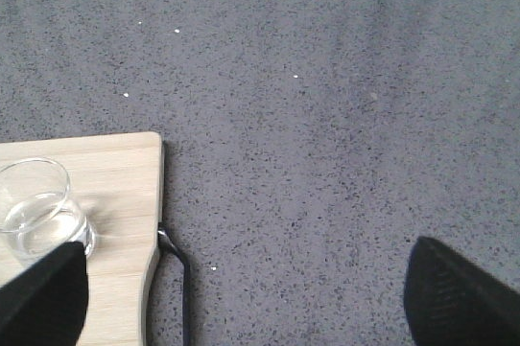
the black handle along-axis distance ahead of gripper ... 0.164 m
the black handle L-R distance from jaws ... left by 0.055 m
